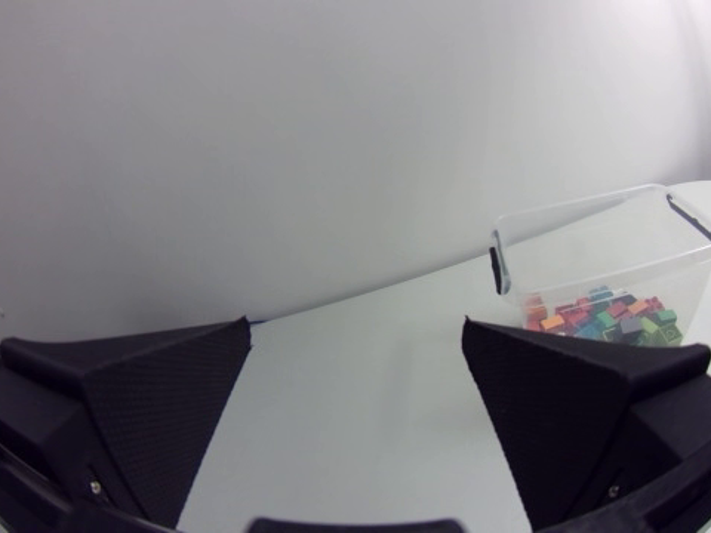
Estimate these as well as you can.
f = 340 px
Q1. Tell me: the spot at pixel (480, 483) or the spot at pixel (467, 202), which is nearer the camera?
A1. The spot at pixel (480, 483) is the nearer one.

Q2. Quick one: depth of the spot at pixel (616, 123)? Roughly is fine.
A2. 0.57 m.

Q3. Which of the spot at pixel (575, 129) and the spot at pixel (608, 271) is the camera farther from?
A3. The spot at pixel (575, 129), it's more distant.

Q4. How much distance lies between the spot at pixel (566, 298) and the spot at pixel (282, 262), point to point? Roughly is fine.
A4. Roughly 0.57 m in a straight line.

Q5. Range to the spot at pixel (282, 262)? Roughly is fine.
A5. Approximately 0.71 m.

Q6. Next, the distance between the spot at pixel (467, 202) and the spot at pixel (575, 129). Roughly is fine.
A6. That's roughly 0.32 m.

